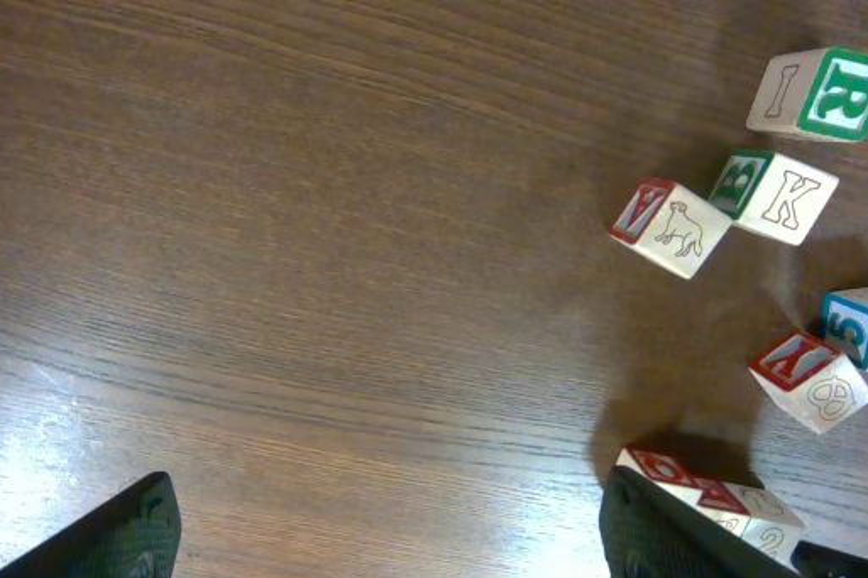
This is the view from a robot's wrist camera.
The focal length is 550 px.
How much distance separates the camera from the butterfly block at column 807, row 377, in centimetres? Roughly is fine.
about 25 cm
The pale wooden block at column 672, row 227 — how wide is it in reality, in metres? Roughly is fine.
about 0.04 m
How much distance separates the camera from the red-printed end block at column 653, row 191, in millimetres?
about 230 mm
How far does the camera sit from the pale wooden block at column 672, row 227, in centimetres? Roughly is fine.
about 22 cm
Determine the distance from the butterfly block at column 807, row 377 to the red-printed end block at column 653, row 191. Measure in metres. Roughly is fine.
about 0.11 m
